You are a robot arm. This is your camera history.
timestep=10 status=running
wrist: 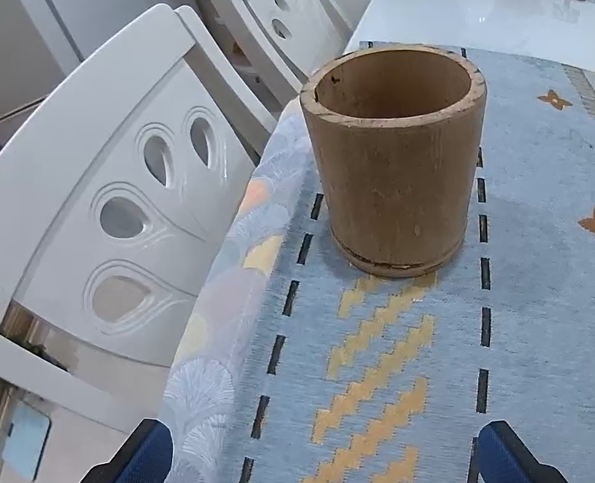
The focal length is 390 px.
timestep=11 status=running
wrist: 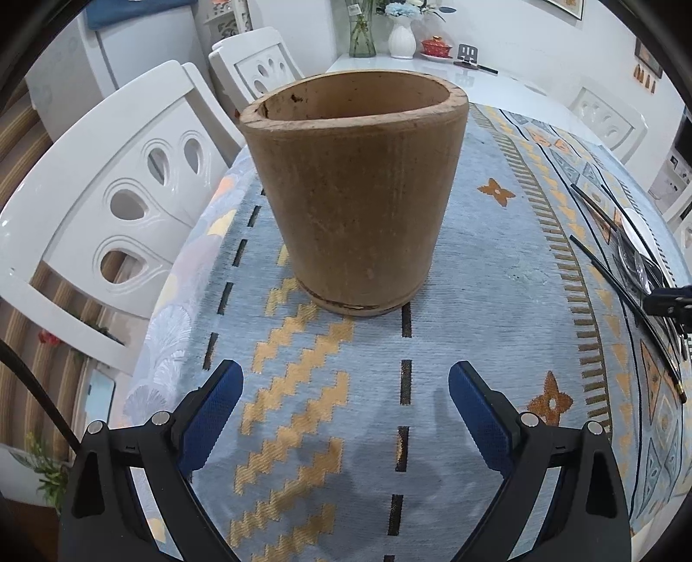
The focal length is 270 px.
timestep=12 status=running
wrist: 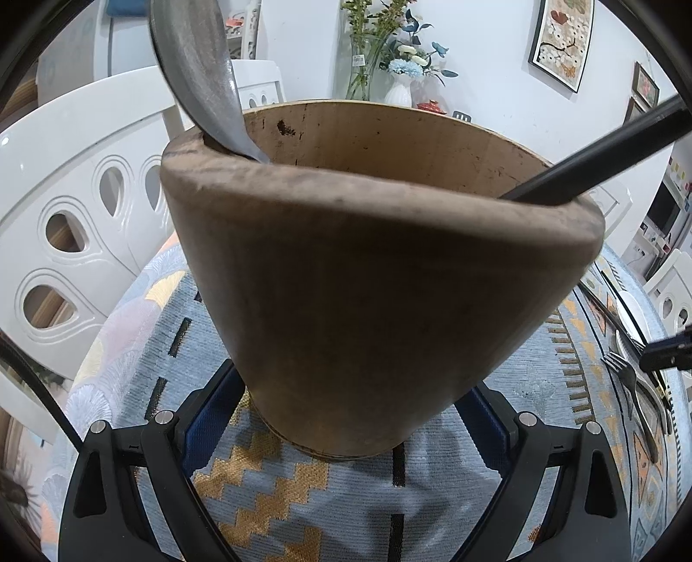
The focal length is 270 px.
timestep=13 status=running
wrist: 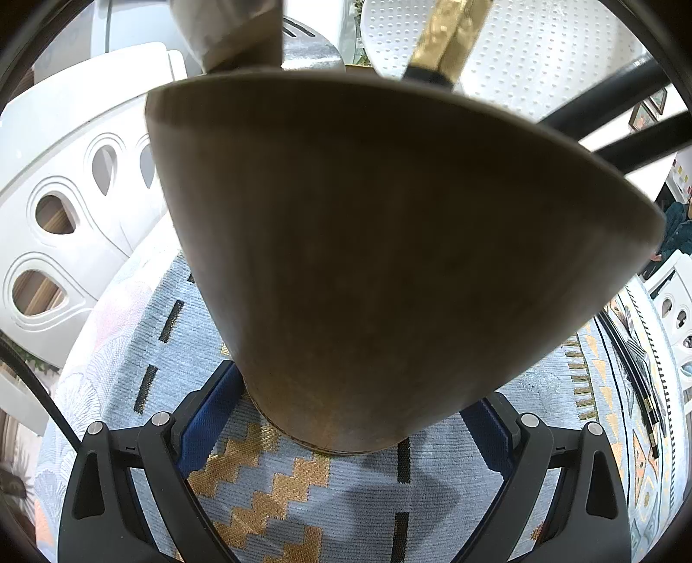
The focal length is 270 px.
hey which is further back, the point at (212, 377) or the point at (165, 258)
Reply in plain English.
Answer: That would be the point at (165, 258).
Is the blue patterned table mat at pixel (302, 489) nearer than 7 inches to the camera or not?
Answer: Yes.
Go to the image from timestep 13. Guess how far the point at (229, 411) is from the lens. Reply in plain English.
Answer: The camera is 3.7 inches from the point at (229, 411).
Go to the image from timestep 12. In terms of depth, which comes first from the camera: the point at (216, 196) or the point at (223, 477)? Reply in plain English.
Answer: It looks like the point at (216, 196) is nearer.
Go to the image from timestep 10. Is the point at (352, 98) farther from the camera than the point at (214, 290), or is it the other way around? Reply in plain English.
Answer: The farther one is the point at (214, 290).
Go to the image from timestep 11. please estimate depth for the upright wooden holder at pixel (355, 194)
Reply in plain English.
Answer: Roughly 3.5 inches.
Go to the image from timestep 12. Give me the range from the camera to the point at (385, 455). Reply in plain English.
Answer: Depth: 4.3 inches.
